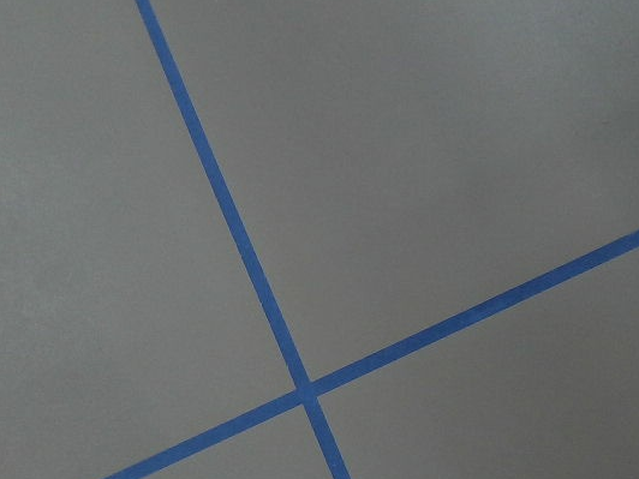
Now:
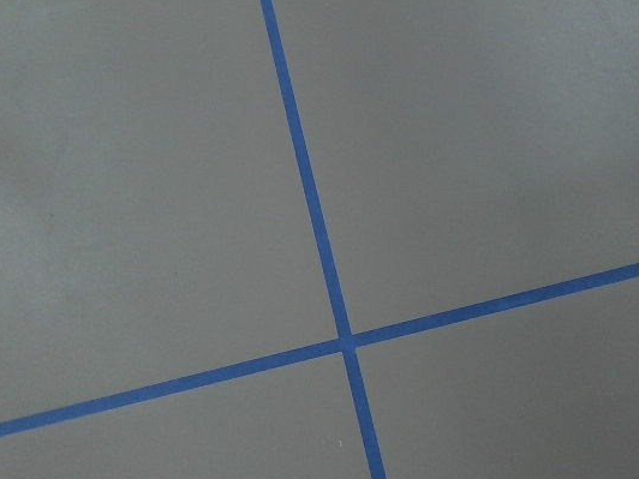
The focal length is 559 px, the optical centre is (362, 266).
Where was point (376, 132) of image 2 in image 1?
[297, 140]
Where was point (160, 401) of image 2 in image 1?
out of view
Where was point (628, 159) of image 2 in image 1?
[588, 120]
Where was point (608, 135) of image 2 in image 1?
[561, 95]
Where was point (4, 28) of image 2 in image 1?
out of view
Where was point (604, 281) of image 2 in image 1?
[584, 267]
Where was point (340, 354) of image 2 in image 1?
[301, 407]
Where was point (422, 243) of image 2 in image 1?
[371, 260]
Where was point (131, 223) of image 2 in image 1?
[36, 298]
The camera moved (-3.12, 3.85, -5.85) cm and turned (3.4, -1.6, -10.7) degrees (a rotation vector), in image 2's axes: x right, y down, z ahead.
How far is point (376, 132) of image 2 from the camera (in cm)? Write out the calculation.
Same point in image 1: (297, 140)
Lens distortion: small
With the camera's turn undone = (297, 140) rotated by (-3.4, 1.6, 10.7) degrees = (334, 166)
Shift in x = 334 - 376 = -42 px
Pixels from centre = 334 - 362 = -28 px
Depth = (focal length * move right - pixels from centre * move ahead) / shift = (559 * (-3.12) - (-28) * (-5.85)) / (-42) = (-1744.08 - 163.8) / (-42) = -1907.88 / (-42) = 45.4 cm
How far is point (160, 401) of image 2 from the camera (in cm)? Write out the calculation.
Same point in image 1: out of view, so can't triangulate
Estimated depth: about 41.0 cm
